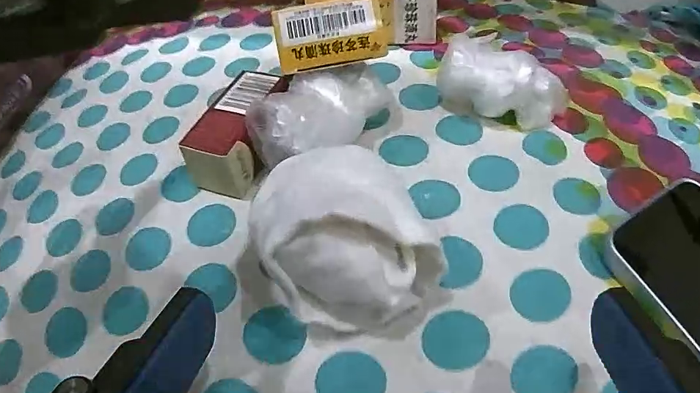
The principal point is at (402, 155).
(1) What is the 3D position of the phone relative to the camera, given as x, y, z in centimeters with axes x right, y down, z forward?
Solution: (12.6, 4.8, 15.8)
